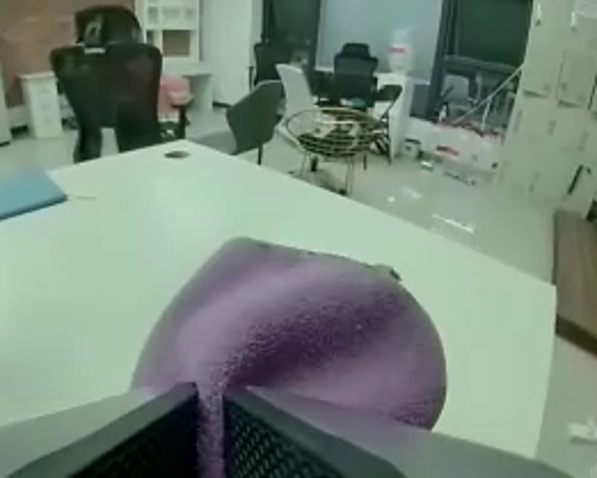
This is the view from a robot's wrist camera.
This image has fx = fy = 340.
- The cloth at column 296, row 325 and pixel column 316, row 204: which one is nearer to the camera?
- The cloth at column 296, row 325 is closer to the camera.
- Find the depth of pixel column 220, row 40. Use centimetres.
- Roughly 465 centimetres from the viewpoint.
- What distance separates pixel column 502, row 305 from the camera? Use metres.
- Somewhere near 0.41 metres.
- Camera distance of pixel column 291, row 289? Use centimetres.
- Its depth is about 13 centimetres.
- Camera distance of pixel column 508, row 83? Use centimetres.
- 322 centimetres, roughly.
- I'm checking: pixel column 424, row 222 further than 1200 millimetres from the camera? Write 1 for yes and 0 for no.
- 1
